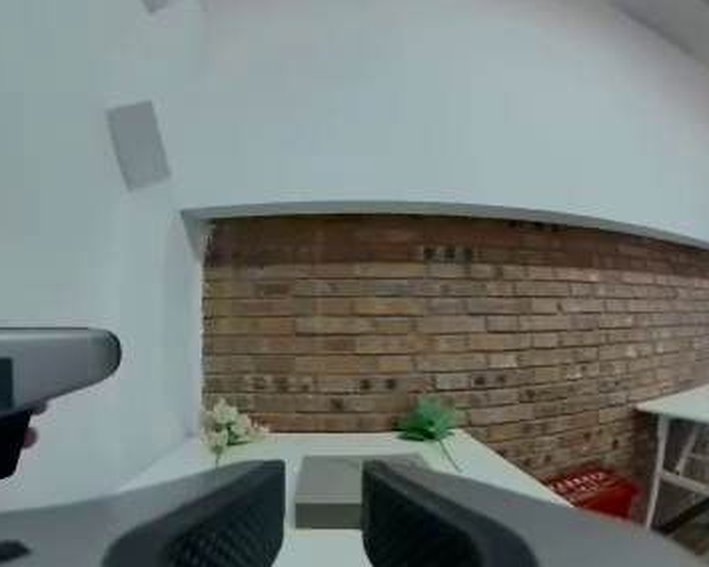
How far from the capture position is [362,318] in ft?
3.025

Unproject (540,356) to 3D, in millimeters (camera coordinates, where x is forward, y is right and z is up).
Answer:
(946, 643, -238)

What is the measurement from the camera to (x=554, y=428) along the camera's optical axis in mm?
897

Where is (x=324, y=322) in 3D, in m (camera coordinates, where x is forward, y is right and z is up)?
(0.909, -0.090, -0.119)

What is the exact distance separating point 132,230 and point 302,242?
511 millimetres

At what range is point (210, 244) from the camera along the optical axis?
3.050ft

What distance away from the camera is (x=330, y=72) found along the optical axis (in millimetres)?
921

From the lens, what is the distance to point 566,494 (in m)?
0.729

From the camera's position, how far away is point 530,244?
3.368ft

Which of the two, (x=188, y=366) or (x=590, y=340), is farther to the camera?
(x=590, y=340)

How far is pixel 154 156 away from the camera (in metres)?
0.699

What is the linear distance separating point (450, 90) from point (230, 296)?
1012 millimetres

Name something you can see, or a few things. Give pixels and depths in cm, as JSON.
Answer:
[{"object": "box", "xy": [328, 492], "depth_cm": 40.3}]

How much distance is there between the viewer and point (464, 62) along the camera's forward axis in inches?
38.93

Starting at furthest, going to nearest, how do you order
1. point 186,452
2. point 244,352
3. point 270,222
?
point 270,222 → point 244,352 → point 186,452

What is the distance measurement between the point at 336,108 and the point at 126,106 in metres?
0.604

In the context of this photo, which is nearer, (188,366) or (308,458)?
(308,458)

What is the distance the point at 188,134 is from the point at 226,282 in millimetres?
495
